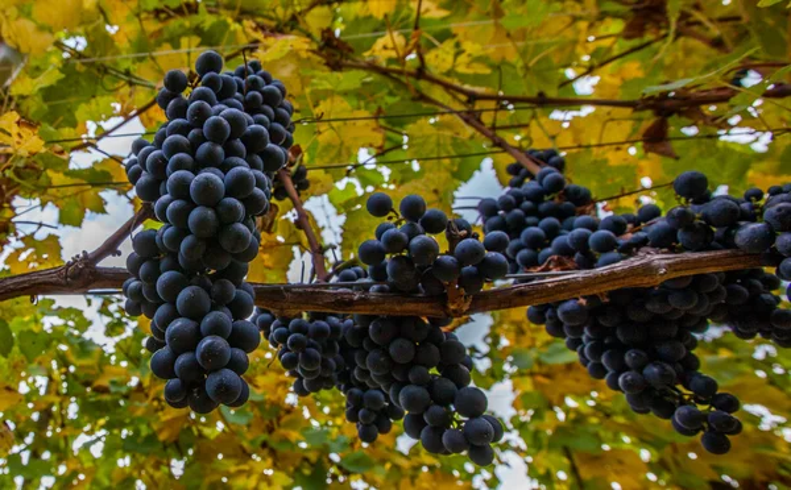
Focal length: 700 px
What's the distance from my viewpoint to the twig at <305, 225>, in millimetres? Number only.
554
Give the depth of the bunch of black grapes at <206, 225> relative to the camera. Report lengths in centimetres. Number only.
34.7
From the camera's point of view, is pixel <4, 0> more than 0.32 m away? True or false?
True.
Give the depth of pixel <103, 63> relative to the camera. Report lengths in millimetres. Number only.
749
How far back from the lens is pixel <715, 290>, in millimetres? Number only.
467
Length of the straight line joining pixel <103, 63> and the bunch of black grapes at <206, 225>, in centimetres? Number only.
49.3
